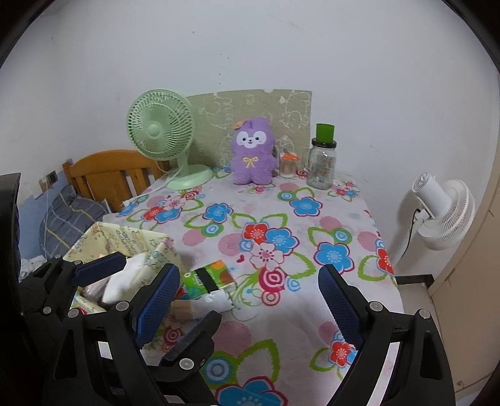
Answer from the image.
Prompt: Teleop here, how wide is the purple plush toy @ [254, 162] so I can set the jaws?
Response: about 124 millimeters

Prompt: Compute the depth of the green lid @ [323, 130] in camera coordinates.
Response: about 450 millimeters

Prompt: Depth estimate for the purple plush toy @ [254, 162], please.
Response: about 546 millimeters

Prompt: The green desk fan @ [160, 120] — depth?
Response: about 426 millimeters

